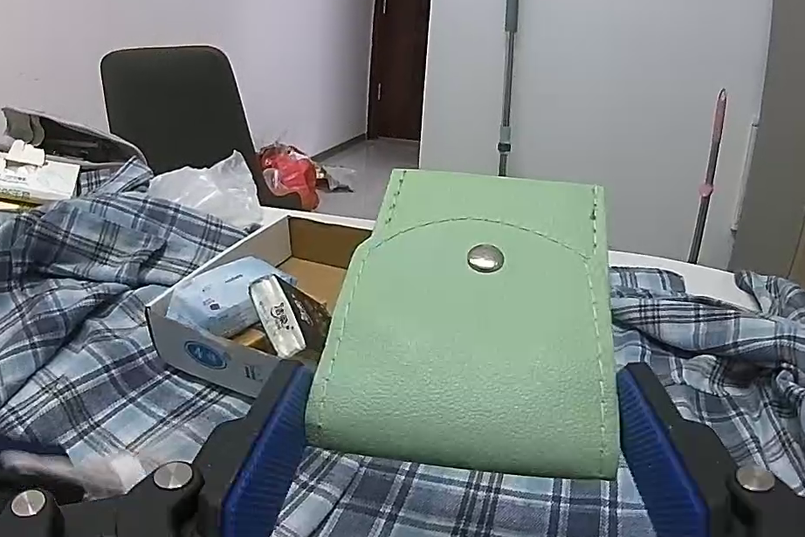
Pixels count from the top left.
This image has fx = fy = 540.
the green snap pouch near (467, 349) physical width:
69 mm
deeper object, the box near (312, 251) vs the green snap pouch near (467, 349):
the box
